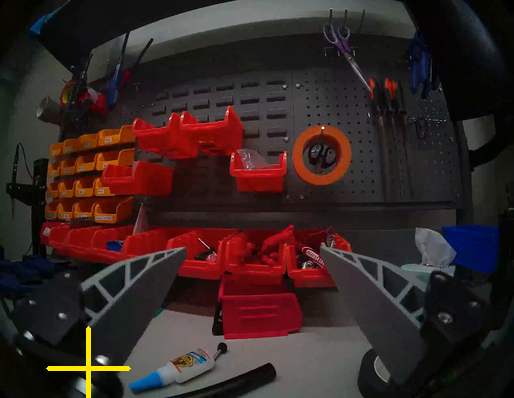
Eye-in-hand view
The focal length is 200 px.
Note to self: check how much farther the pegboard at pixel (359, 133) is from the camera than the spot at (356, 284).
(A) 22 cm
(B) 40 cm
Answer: (B)
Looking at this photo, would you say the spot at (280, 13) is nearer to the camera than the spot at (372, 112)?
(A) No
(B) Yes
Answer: (A)
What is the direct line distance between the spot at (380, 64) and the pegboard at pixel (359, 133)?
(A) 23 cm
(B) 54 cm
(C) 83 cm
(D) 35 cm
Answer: (A)
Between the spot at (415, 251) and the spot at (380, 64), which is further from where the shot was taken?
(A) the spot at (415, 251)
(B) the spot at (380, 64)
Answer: (B)
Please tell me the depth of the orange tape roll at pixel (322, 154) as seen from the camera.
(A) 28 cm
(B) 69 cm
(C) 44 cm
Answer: (C)
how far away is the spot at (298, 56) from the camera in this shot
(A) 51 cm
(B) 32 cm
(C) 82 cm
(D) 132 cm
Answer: (A)
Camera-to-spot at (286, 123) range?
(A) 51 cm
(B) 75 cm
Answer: (A)
